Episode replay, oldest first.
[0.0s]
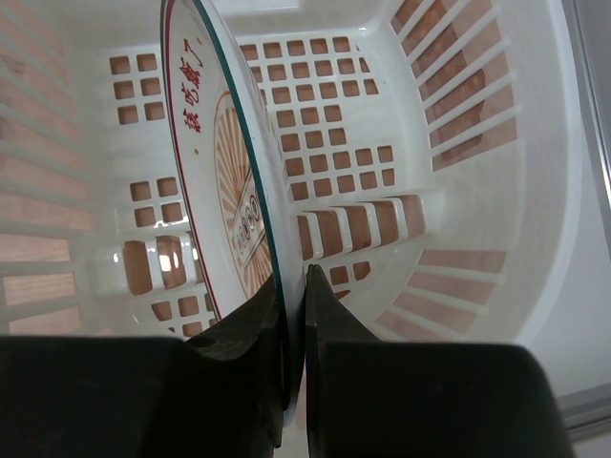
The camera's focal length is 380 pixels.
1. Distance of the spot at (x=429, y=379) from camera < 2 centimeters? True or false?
false
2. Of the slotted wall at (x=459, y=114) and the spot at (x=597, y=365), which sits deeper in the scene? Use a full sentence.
When the slotted wall at (x=459, y=114) and the spot at (x=597, y=365) are compared by camera distance, the farther is the spot at (x=597, y=365).
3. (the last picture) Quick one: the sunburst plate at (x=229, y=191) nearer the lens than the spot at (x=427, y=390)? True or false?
false
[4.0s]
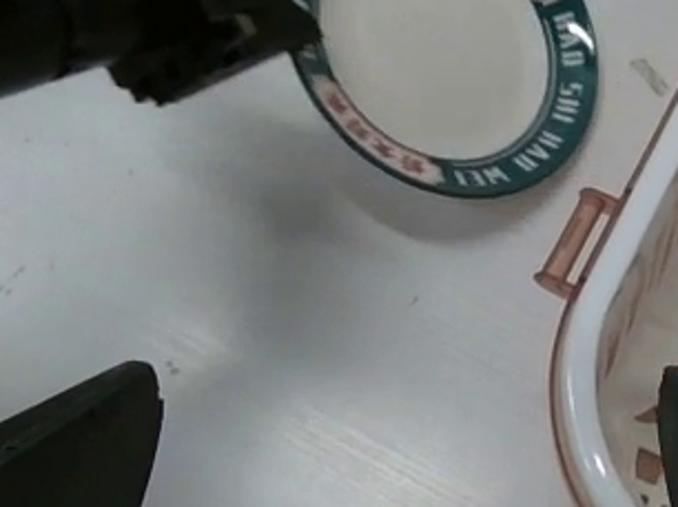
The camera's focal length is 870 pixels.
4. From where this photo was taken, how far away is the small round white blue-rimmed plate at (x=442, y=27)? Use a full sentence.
From where the picture was taken, the small round white blue-rimmed plate at (x=442, y=27) is about 51.4 centimeters away.
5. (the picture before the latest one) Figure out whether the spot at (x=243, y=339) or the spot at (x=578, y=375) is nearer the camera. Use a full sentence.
Of the spot at (x=578, y=375) and the spot at (x=243, y=339), the one in front from the camera's view is the spot at (x=243, y=339).
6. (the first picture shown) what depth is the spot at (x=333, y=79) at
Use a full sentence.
The spot at (x=333, y=79) has a depth from the camera of 34.3 centimeters.
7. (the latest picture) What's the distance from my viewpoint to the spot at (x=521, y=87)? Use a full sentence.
Seen from the camera, the spot at (x=521, y=87) lies at a depth of 51.4 centimeters.
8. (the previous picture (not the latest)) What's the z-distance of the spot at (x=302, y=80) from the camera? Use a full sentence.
The spot at (x=302, y=80) appears at a camera distance of 33.8 centimeters.
